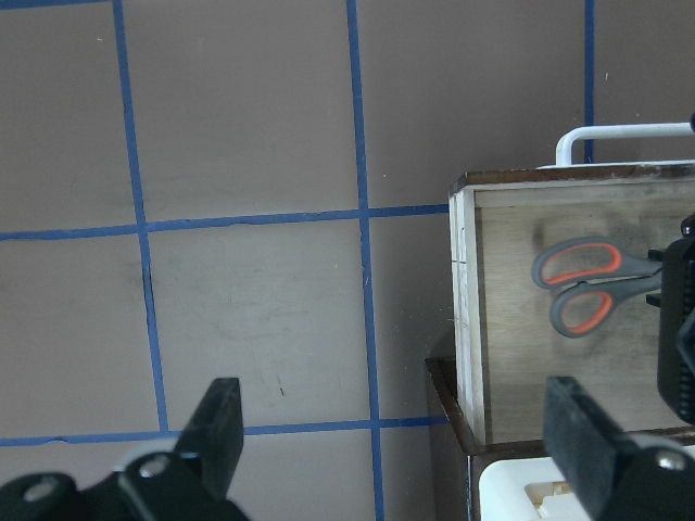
### Is the scissors at x=635, y=276 within a radius of 5.7 inches around the gripper fingertips? Format: JSON
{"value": false}

